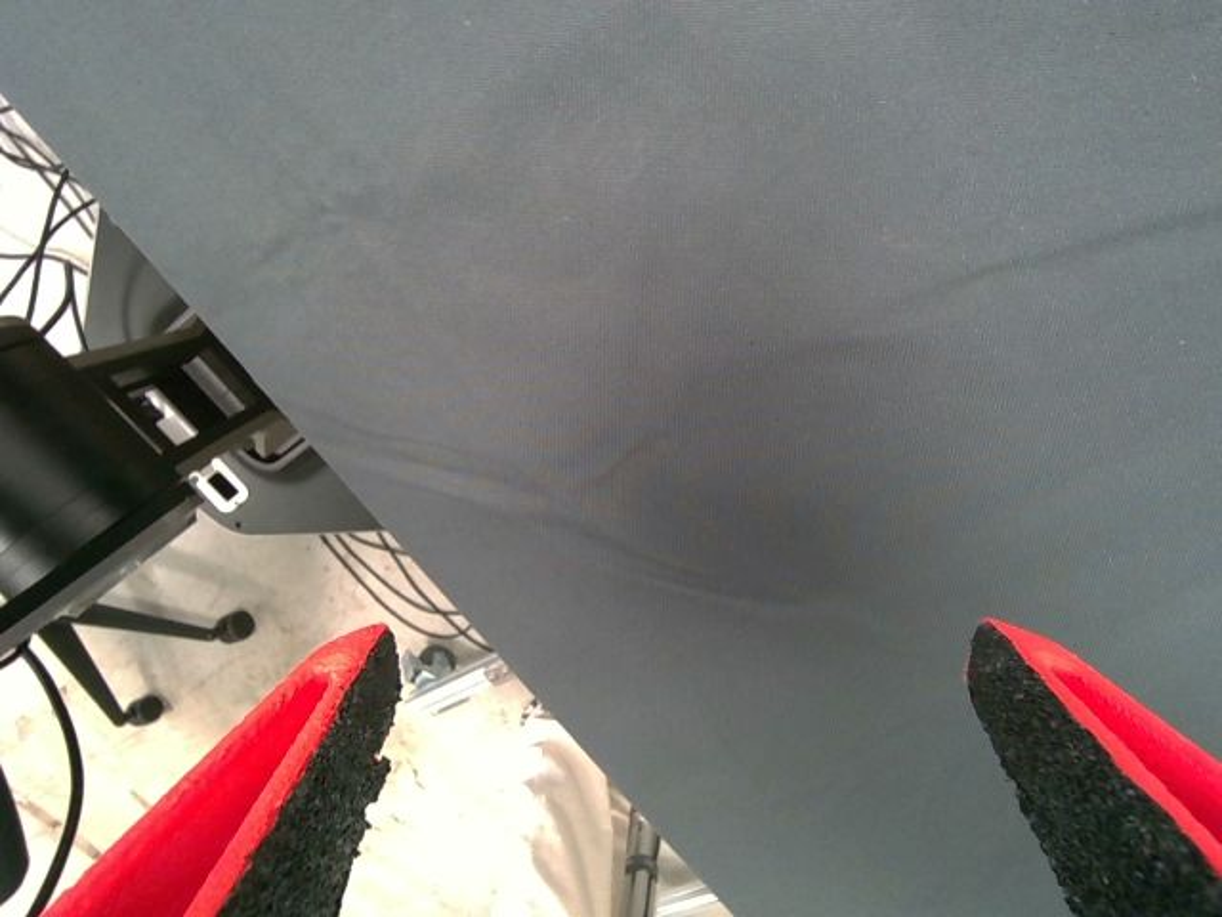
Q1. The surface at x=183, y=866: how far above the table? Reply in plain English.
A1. It's 7.1 inches up.

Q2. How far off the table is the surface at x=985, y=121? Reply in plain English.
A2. It's 0.0 inches up.

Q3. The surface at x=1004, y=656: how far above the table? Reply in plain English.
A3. Its height is 5.5 inches.

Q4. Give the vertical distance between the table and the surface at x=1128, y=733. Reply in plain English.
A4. It's 6.1 inches up.

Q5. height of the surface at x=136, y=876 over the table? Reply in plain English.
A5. Its height is 7.2 inches.

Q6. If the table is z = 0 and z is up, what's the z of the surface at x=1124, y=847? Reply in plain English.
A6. It's 6.5 inches up.

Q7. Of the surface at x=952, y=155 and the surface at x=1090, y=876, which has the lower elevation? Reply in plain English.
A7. The surface at x=952, y=155 is lower.

